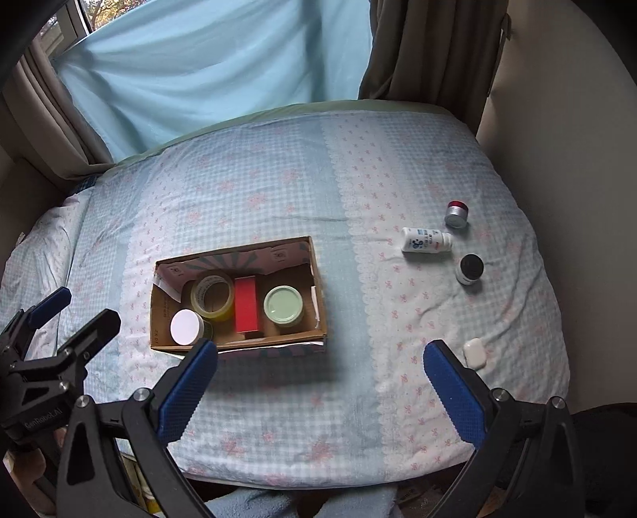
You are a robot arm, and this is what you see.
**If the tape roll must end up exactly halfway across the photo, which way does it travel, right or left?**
Right

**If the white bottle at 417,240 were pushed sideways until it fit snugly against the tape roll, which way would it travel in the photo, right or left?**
Left

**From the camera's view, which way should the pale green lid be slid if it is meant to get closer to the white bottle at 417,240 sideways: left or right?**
Right

